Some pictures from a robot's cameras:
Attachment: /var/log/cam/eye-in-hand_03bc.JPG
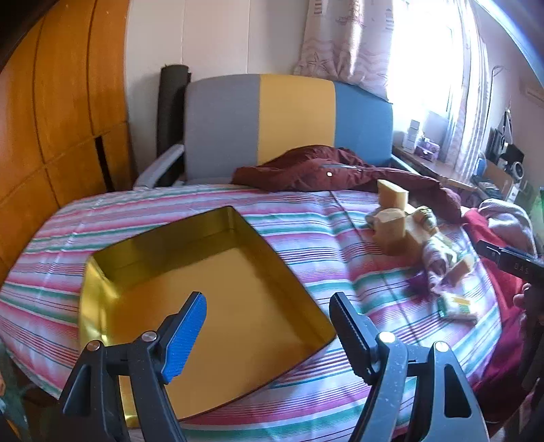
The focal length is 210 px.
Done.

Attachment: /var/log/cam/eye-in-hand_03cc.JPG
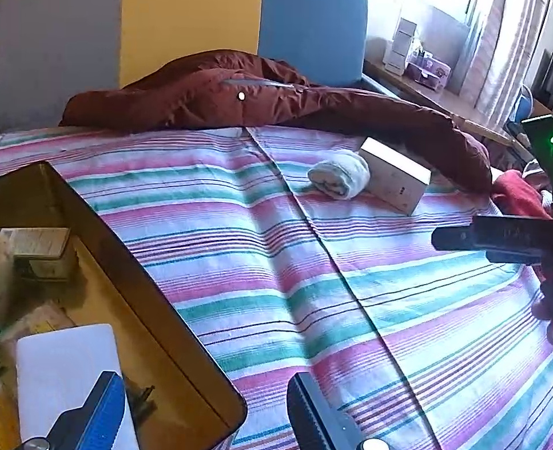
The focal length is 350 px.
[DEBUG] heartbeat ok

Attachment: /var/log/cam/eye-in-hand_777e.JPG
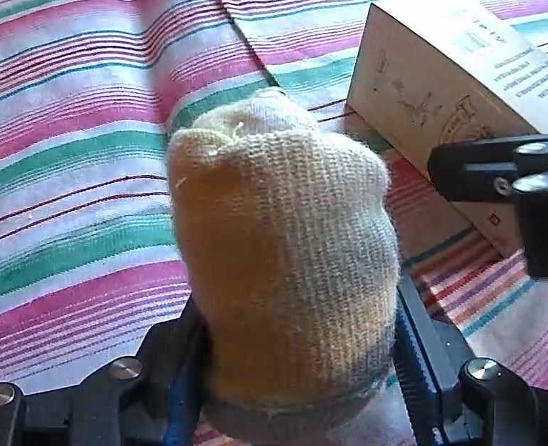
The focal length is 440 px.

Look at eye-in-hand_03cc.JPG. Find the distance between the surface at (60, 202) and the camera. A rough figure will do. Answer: 26cm
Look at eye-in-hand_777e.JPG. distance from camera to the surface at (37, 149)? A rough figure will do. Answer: 16cm
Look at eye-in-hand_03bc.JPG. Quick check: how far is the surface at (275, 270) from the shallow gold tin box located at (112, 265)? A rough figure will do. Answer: 27cm
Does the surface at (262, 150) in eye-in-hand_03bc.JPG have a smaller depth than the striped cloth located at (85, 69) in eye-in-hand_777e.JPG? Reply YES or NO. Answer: NO
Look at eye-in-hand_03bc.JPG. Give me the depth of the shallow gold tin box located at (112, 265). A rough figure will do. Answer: 28cm
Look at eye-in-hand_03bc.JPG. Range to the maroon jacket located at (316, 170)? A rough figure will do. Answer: 47cm
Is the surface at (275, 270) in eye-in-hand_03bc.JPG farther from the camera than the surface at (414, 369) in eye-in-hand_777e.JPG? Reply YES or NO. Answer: YES
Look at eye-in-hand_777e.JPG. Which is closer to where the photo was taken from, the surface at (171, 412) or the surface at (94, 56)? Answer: the surface at (171, 412)
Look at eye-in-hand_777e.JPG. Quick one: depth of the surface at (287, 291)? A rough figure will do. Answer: 8cm
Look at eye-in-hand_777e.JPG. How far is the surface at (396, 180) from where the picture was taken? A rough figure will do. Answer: 16cm
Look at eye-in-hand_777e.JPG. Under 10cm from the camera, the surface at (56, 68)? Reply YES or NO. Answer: NO
